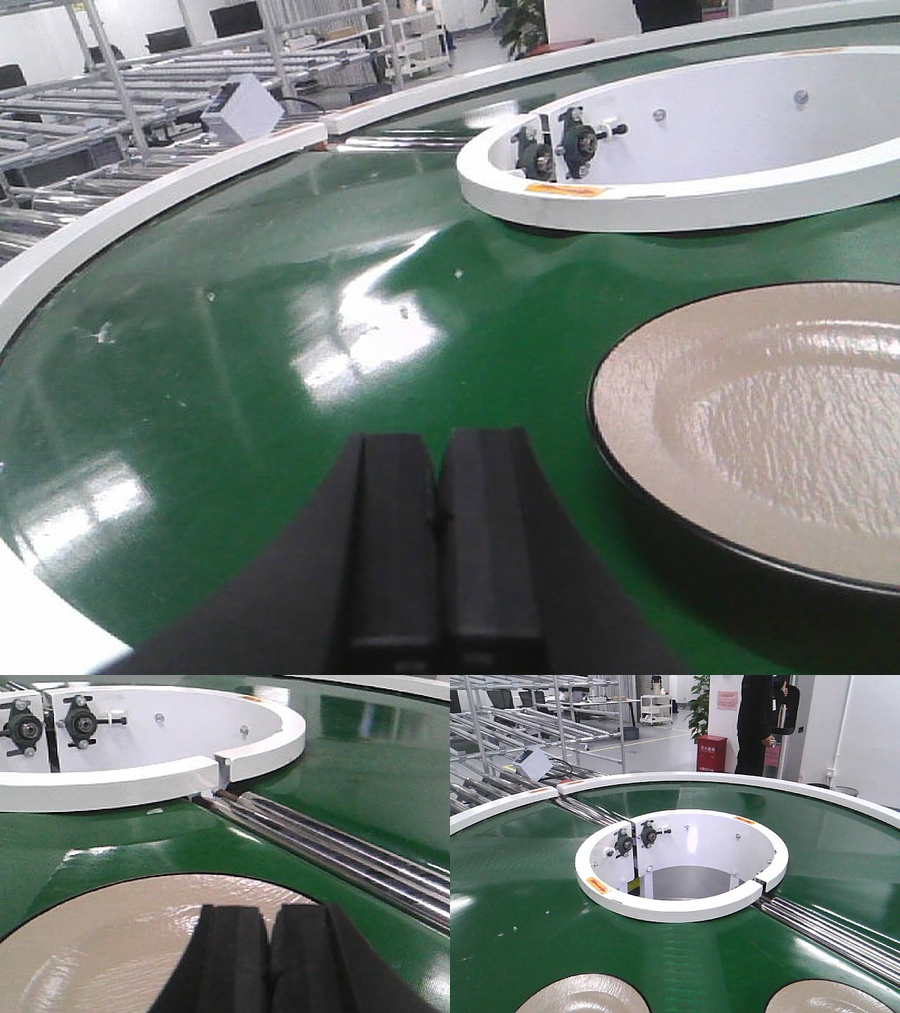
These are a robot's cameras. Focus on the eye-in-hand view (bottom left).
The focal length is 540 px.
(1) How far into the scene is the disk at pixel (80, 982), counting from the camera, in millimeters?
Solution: 335 millimeters, roughly.
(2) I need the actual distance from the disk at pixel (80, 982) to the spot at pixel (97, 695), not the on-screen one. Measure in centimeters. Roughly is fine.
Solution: Estimated: 83 centimeters.
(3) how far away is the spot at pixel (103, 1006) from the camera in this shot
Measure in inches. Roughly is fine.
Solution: The spot at pixel (103, 1006) sits about 13 inches away.
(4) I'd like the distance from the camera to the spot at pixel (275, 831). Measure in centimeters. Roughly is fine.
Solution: Looks like 58 centimeters.
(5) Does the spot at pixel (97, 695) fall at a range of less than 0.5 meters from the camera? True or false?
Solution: false
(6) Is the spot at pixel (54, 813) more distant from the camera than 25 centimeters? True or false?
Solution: true
